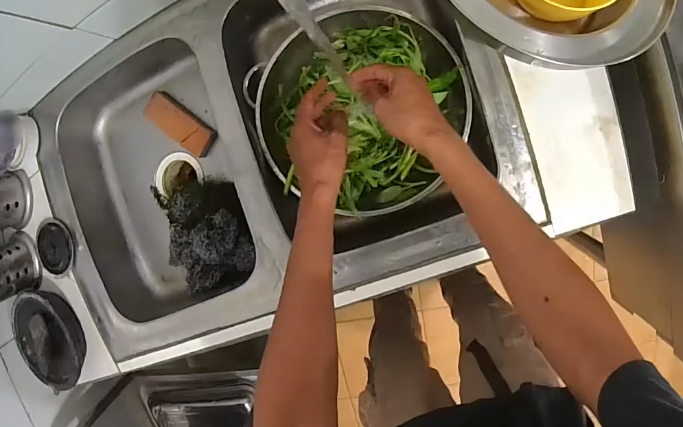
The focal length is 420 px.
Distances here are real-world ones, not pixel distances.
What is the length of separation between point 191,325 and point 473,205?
0.501m

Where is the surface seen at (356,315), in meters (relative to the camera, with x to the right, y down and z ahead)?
(0.045, 0.344, 1.411)

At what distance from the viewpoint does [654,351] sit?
1149 mm

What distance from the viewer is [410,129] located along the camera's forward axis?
39.4cm

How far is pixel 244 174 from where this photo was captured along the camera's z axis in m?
0.587

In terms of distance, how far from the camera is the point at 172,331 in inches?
25.71

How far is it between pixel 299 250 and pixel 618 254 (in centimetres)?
63.3

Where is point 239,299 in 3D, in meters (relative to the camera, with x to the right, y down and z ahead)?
(-0.161, 0.127, 0.631)

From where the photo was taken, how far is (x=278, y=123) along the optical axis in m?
0.663

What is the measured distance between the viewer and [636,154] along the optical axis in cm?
51.9

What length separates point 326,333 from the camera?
0.373 m

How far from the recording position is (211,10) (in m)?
0.545

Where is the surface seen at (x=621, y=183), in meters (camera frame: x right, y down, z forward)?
(0.393, -0.053, 0.505)

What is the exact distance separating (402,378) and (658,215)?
499 mm

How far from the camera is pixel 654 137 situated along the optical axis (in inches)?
18.59

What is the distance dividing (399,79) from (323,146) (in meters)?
0.109
